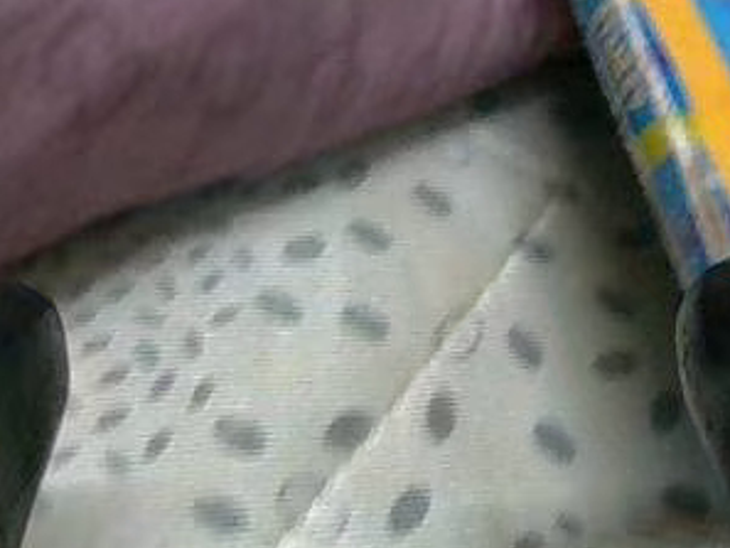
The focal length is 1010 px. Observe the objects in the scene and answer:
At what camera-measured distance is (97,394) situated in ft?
0.46

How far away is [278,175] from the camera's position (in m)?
0.17

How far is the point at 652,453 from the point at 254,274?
0.229 feet

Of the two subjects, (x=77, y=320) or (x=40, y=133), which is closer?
(x=40, y=133)

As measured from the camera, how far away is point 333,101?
0.512 ft

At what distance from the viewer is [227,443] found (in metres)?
0.14

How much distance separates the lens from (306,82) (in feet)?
0.49

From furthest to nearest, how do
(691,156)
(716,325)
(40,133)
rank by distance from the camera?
(691,156) > (40,133) > (716,325)

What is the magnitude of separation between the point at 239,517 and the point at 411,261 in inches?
2.08

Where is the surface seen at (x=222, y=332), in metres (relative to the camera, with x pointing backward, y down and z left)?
(-0.151, 0.009, 0.022)

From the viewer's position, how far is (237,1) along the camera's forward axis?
0.436 feet

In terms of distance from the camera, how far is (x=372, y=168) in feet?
0.57

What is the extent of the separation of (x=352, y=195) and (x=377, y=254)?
0.01 meters

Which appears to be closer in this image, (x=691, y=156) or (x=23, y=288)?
(x=23, y=288)

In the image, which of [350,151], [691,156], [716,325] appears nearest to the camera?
[716,325]

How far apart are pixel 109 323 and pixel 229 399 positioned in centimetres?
2.1

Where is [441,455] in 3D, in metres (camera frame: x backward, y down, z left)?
(-0.150, 0.027, -0.011)

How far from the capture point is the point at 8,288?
9.8 cm

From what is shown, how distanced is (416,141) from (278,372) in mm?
54

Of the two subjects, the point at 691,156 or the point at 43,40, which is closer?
the point at 43,40

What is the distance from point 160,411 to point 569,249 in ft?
0.26

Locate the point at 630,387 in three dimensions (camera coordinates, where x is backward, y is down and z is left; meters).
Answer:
(-0.168, 0.019, -0.044)

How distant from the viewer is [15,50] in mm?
112
